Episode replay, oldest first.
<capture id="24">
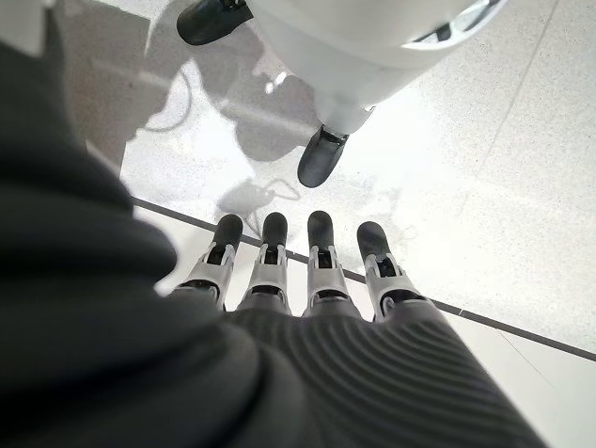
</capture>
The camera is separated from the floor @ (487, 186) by 587mm.
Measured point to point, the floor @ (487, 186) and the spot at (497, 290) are 224mm apart.
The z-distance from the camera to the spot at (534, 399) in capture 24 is 353mm.
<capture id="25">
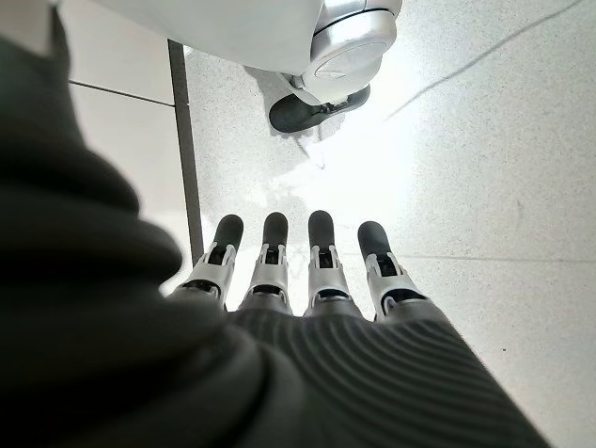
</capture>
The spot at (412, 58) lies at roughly 513mm from the camera.
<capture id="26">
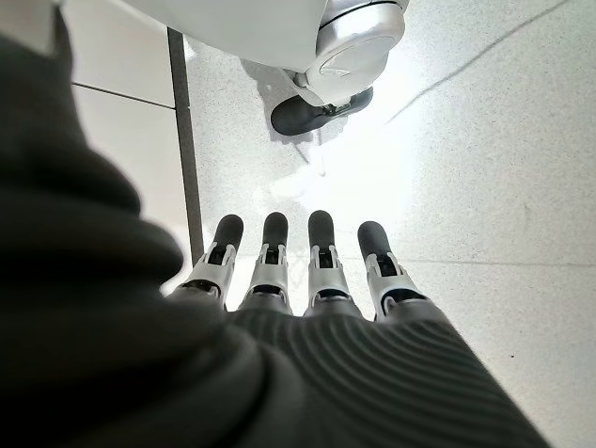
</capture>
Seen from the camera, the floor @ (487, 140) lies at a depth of 527mm.
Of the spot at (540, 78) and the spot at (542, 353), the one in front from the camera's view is the spot at (540, 78).
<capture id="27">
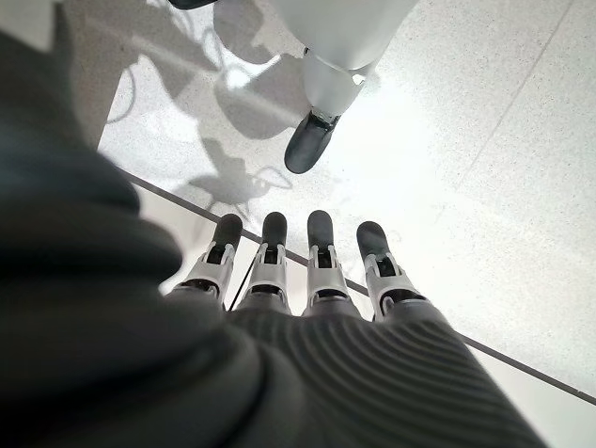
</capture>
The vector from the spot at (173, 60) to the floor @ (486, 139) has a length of 622mm.
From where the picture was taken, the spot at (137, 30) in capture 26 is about 371mm away.
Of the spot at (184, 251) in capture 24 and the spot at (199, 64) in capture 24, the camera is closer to the spot at (184, 251) in capture 24.
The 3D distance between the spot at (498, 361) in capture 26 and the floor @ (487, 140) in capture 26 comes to 459mm.
